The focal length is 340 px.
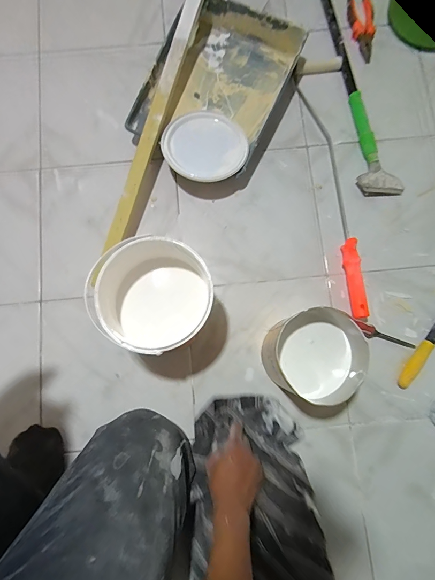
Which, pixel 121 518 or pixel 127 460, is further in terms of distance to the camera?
pixel 127 460

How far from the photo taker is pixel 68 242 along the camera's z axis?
0.730 m

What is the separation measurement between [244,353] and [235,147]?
17.00 inches

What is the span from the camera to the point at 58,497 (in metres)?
0.468

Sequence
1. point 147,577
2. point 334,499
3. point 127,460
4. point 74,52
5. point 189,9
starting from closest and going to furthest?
point 147,577 → point 127,460 → point 334,499 → point 189,9 → point 74,52

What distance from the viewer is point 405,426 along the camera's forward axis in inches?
26.65

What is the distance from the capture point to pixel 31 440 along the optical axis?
0.648 meters

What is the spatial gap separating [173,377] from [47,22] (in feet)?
3.043

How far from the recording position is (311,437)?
0.677m

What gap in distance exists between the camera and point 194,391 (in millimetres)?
683

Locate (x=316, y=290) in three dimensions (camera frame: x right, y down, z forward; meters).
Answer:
(0.209, 0.000, 0.724)

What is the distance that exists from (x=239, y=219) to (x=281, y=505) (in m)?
0.553

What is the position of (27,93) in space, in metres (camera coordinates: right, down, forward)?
(-0.453, -0.470, 0.813)

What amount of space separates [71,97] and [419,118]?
82.6 cm

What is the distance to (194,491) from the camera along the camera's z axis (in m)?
0.586

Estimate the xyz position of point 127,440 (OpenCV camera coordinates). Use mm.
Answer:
(-138, 231, 522)

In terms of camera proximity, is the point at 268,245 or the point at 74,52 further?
the point at 74,52

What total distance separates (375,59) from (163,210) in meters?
0.639

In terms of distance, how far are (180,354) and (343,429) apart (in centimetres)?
35.5

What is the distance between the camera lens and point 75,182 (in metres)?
0.771

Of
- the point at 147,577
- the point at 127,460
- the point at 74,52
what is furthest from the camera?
the point at 74,52

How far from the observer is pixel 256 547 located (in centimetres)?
59.7

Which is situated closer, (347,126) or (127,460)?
(127,460)
